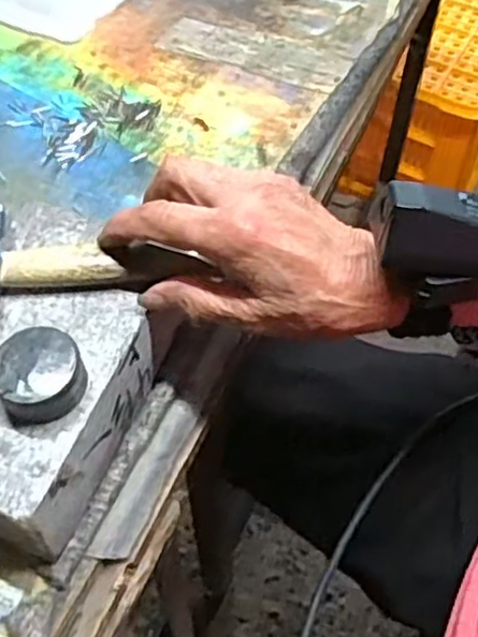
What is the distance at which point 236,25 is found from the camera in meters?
0.567

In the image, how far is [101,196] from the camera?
47.4 cm

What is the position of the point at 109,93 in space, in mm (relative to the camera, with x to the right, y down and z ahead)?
(-97, -168, 521)

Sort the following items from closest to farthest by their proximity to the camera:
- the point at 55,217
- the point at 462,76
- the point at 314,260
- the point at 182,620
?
the point at 314,260
the point at 55,217
the point at 182,620
the point at 462,76

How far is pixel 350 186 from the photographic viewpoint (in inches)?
45.29

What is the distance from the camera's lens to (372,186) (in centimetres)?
114.9

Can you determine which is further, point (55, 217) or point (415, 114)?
point (415, 114)

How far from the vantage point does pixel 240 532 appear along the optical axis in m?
0.875

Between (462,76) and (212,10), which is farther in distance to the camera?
(462,76)

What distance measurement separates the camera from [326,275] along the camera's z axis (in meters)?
0.312

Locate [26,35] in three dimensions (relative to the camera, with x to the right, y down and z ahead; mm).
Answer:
(-171, -227, 558)

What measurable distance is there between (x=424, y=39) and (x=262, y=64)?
1.412 ft

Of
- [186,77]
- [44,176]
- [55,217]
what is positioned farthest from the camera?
[186,77]

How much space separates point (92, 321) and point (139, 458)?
7.5cm

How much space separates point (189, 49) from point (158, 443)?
32.7 cm

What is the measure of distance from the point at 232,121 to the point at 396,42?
160 mm

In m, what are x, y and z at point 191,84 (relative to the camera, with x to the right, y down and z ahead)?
(-0.036, -0.179, 0.530)

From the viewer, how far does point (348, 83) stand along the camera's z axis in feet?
1.661

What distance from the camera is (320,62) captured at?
54.1 centimetres

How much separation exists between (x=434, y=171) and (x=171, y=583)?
26.89 inches

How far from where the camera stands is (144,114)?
51.0 cm

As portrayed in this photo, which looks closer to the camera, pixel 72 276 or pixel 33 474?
pixel 33 474

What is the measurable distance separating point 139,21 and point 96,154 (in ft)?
0.514
